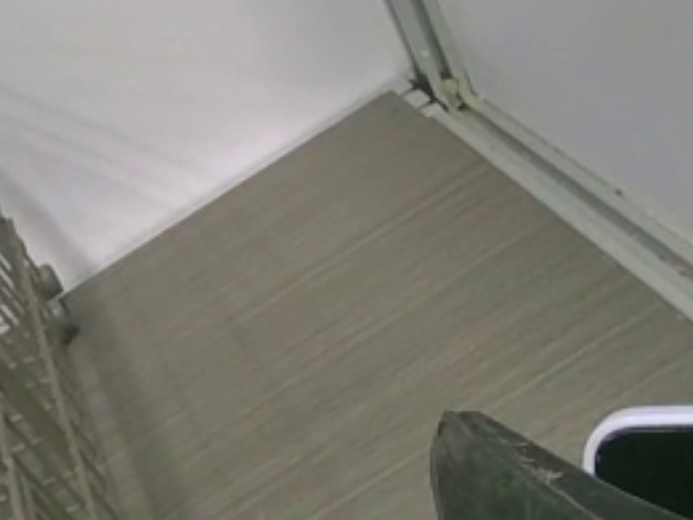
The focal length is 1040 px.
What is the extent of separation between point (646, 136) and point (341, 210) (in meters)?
0.206

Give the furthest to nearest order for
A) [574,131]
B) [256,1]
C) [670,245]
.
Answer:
[256,1] > [574,131] > [670,245]

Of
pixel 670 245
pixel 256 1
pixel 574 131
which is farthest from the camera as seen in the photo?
pixel 256 1

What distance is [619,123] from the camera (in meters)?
0.622

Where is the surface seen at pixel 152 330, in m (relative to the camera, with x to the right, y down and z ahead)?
(-0.133, 0.048, 0.703)

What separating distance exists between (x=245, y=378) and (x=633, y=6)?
29.1 cm

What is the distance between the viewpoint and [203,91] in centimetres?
79.0

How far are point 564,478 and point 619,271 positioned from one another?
0.486 m

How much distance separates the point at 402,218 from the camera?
0.691 m

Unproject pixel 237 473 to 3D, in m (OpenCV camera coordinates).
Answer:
(-0.061, 0.119, 0.575)

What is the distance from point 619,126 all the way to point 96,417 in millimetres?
359

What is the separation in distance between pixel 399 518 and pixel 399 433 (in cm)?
5.4

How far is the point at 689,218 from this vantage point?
607 mm

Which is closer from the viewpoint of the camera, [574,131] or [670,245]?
[670,245]

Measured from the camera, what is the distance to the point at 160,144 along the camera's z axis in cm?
79.5

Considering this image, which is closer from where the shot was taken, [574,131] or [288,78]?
[574,131]

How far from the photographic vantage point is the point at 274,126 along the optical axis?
2.704ft

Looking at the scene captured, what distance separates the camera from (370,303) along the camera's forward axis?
0.641 meters

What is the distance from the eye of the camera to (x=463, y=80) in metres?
0.812

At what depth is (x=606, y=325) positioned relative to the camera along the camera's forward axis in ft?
1.840

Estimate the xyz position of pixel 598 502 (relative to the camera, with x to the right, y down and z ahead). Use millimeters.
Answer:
(25, 25, 110)

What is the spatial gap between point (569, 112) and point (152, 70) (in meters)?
0.296
